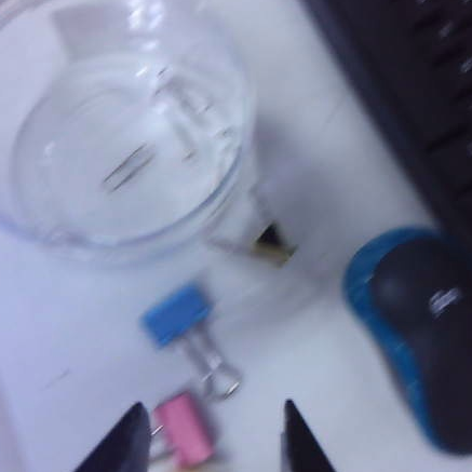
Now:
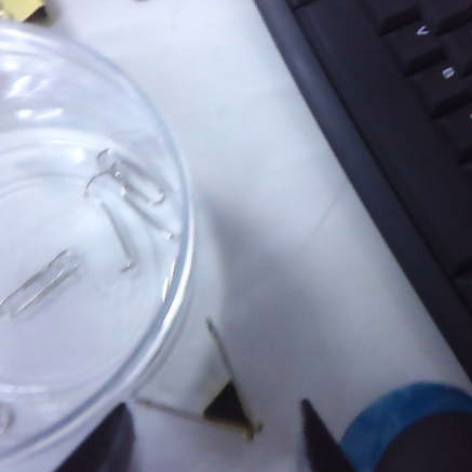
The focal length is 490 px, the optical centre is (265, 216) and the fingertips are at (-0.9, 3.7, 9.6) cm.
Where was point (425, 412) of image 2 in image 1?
[402, 241]
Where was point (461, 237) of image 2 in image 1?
[431, 123]
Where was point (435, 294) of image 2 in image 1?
[414, 165]
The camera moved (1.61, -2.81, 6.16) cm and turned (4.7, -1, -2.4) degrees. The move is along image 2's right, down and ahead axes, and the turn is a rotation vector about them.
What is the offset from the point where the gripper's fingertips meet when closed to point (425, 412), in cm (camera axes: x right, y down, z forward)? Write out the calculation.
Match in image 1: (402, 241)
Lens distortion: small
With the camera's turn undone = (402, 241) rotated by (-4.7, 1, 2.4) degrees = (410, 288)
Disparity in y = 288 - 412 = -124 px
Pixels from centre = 288 - 216 = 72 px
Depth = (focal length × move down - pixels from centre × move ahead) / disparity = (490 × (-2.81) - 72 × 6.16) / (-124) = (-1376.9 - 443.52) / (-124) = -1820.42 / (-124) = 14.7 cm
Right of the camera = (x - centre x) × depth / focal length = (425 - 265) × 14.7 / 490 = 4.8 cm
Down from the camera = (y - centre y) × depth / focal length = (412 - 216) × 14.7 / 490 = 5.9 cm
Offset = (right, down, depth) - fingertips = (4.8, 5.9, 14.7) - (-0.9, 3.7, 9.6) = (5.7, 2.2, 5.1) cm
Between the fingers? no
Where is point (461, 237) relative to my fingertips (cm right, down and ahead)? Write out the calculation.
Match in image 1: (431, 123)
Lens distortion: small
With the camera's turn undone = (431, 123) rotated by (-4.7, 1, 2.4) degrees = (442, 171)
Disparity in y = 171 - 237 = -66 px
Pixels from centre = 171 - 216 = -45 px
Depth = (focal length × move down - pixels from centre × move ahead) / disparity = (490 × (-2.81) - (-45) × 6.16) / (-66) = (-1376.9 - (-277.2)) / (-66) = -1099.7 / (-66) = 16.7 cm
Right of the camera = (x - centre x) × depth / focal length = (461 - 265) × 16.7 / 490 = 6.7 cm
Down from the camera = (y - centre y) × depth / focal length = (237 - 216) × 16.7 / 490 = 0.7 cm
Offset = (right, down, depth) - fingertips = (6.7, 0.7, 16.7) - (-0.9, 3.7, 9.6) = (7.6, -3.0, 7.1) cm
Between the fingers? no
